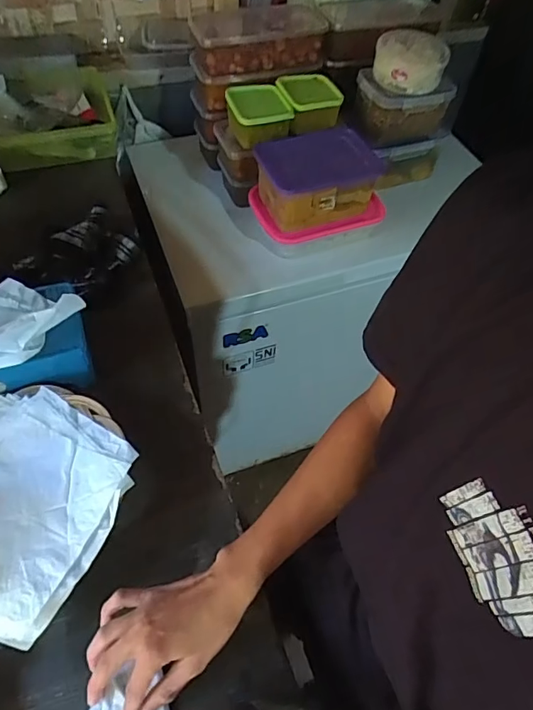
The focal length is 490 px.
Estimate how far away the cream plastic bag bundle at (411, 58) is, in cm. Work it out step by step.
Edge pixels: (372, 62), (448, 62)
Physical size ≈ 14.6 cm
Size in the image = 448 − 372 = 76 px
Distance from the camera = focal length × physical size ÷ size in the image = 490 × 14.6 ÷ 76 = 94.1 cm
